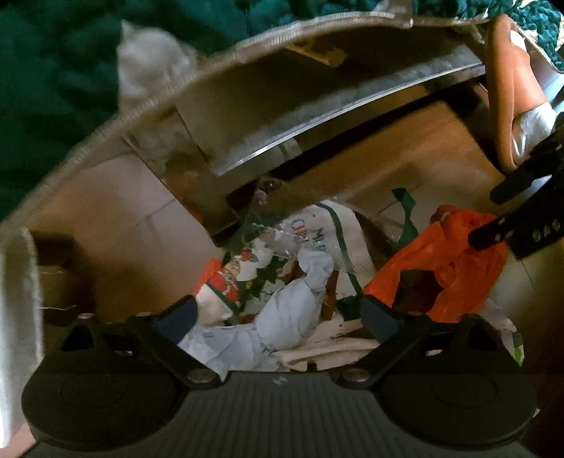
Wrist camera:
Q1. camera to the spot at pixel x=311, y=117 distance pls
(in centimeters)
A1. Roughly 19.4 cm

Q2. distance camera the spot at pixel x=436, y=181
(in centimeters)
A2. Roughly 29.1 cm

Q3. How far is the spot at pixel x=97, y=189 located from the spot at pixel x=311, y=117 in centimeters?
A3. Roughly 32.2 cm

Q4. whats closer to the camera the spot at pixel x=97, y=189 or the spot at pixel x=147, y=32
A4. The spot at pixel x=147, y=32

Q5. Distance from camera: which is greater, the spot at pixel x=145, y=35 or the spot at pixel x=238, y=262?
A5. The spot at pixel x=238, y=262

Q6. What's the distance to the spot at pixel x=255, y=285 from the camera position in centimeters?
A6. Roughly 21.3 cm

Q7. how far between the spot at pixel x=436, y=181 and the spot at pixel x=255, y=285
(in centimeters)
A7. Roughly 26.0 cm

